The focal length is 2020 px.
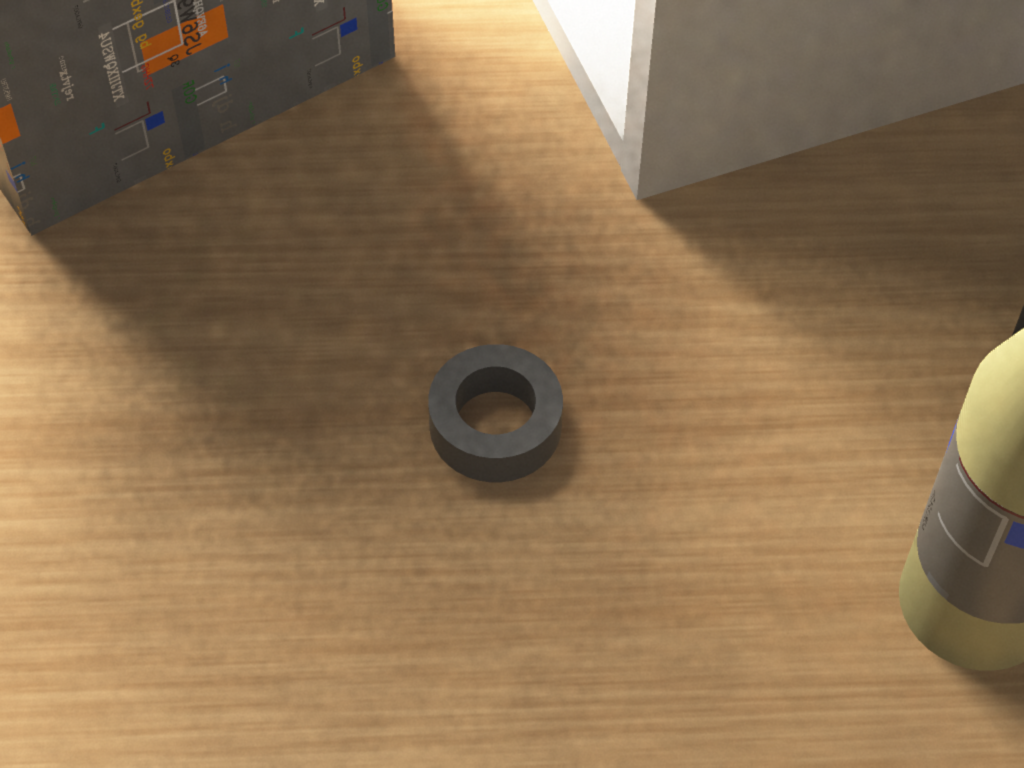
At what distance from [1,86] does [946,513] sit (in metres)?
0.396

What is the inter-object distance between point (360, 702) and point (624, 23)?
34.1 cm

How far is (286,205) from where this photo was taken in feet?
2.878

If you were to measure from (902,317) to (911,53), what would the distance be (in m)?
0.116

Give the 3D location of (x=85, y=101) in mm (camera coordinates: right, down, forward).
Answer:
(-174, -115, 825)

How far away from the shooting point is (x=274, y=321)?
84.4 cm

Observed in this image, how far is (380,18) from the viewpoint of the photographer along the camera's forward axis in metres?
0.897

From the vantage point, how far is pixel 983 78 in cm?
90.3

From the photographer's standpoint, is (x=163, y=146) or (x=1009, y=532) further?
(x=163, y=146)

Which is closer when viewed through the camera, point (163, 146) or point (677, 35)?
point (677, 35)

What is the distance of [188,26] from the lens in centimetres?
82.8

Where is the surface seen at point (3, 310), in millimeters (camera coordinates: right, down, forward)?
(-213, -31, 846)

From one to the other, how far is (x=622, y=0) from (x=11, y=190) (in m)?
0.285

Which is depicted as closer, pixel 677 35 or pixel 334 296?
pixel 677 35

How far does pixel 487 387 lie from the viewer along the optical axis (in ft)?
2.697

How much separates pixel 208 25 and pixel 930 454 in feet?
1.125

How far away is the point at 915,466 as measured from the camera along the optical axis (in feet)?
2.651

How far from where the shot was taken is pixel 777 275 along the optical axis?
0.859 meters

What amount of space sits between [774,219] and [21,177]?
31.9cm

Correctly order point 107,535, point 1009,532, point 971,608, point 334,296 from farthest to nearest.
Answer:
point 334,296 > point 107,535 > point 971,608 > point 1009,532

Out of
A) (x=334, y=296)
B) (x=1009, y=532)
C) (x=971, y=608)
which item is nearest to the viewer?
(x=1009, y=532)

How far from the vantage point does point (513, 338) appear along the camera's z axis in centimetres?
84.0

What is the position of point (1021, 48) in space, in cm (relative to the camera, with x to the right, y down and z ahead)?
(22.6, -14.9, 89.5)
